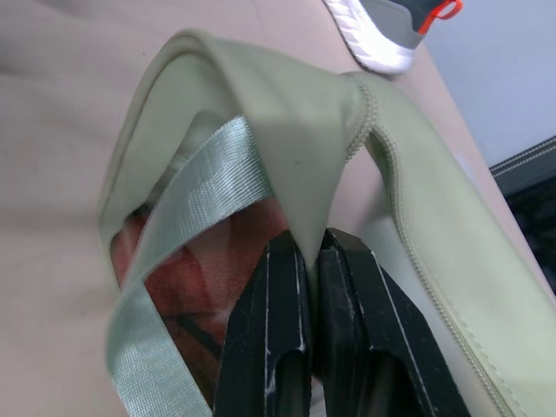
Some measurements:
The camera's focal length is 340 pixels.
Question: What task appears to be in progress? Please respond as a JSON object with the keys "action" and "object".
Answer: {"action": "gripping or manipulating", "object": "pale green fabric item with stitched edges"}

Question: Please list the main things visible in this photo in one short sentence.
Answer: The view contains a black gripper, a pale green stitched fabric item, a light woven strap, something reddish behind the strap, part of a shoe with a white sole, and a beige surface.

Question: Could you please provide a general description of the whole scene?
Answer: A black gripper enters from the bottom of the view and pinches a folded section of pale green material with stitched edges. A light woven strap curves beside it, with something reddish visible behind. The item rests on a beige surface, and part of a grey shoe with a white sole and an orange-red loop appears at the top.

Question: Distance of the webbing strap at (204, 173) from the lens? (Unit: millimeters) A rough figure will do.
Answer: about 79 mm

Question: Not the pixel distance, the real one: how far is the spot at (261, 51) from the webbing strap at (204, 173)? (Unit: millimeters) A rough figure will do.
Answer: about 38 mm

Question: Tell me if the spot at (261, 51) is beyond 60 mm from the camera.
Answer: yep

